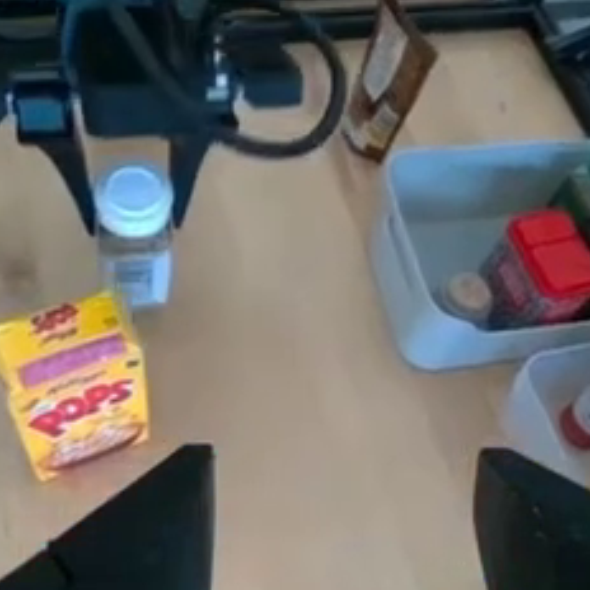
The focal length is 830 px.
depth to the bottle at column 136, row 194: 46 centimetres
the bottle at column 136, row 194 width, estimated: 4 centimetres
